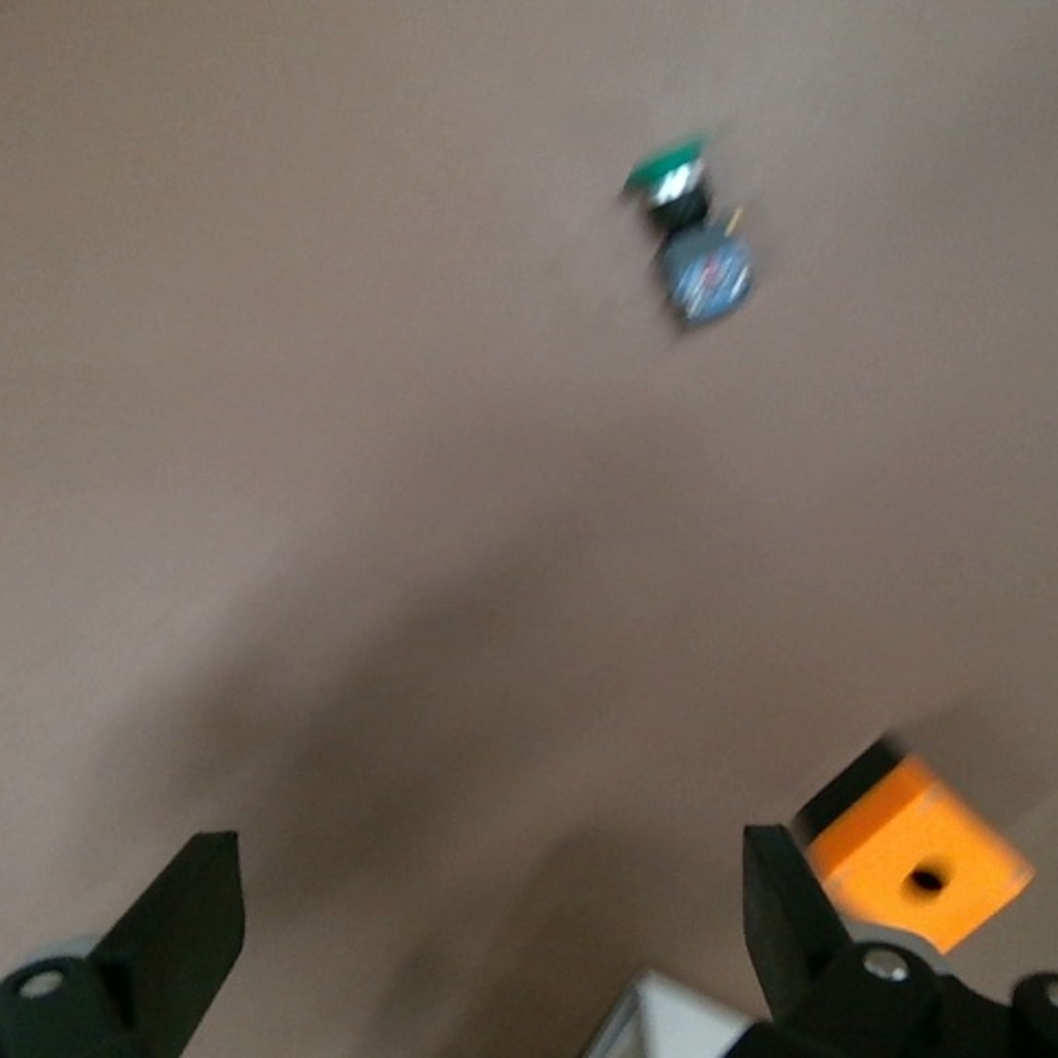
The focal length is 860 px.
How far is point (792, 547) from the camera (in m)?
0.460
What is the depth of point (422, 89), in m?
0.412
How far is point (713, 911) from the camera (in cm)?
51.2
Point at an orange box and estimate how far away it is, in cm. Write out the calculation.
Pixel: (909, 860)
Edge pixels: (851, 804), (974, 927)
Span in the image = √((974 − 851)² + (927 − 804)²) = 174 px
Real span ≈ 8.5 cm
Depth = focal length × real span ÷ span in the image = 860 × 8.5 ÷ 174 = 42.0 cm
